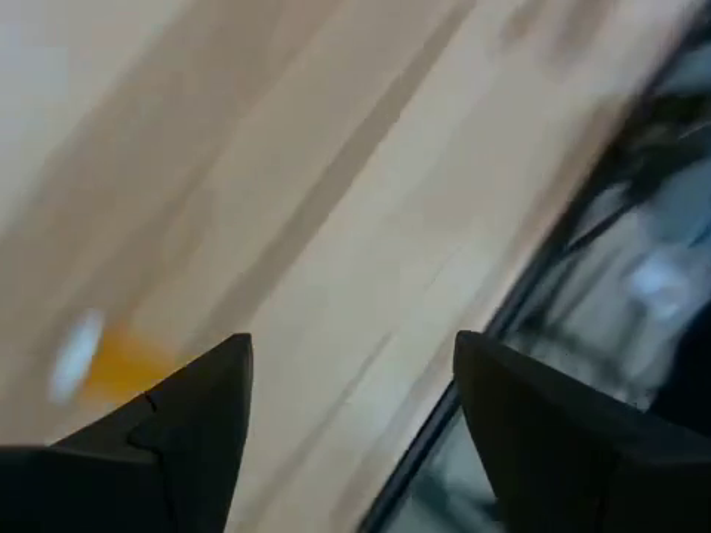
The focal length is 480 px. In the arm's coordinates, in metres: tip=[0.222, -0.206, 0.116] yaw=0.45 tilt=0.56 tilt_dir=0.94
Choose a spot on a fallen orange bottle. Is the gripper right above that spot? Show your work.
Fallen orange bottle: pixel (113, 363)
Where the gripper would land: (202, 291)
Error right in the picture ≈ -0.038 m
Error up in the picture ≈ -0.028 m
Picture right, in the arm's axes = (cos(yaw), sin(yaw)) = (cos(0.45), sin(0.45)) = (0.900, 0.435)
Picture up, in the arm's axes = (-sin(yaw), cos(yaw)) = (-0.435, 0.900)
Move = error right * picture right + error up * picture up = -0.038 * (0.900, 0.435) + (-0.028) * (-0.435, 0.900) = (-0.022, -0.042) m
Goal = tip + move = (0.222, -0.206) + (-0.022, -0.042) = (0.200, -0.248) m
Length of the move = sqrt((-0.022)^2 + (-0.042)^2) = 0.047 m
Lined up (within 0.02 m)? 0.047 >= 0.02, so no
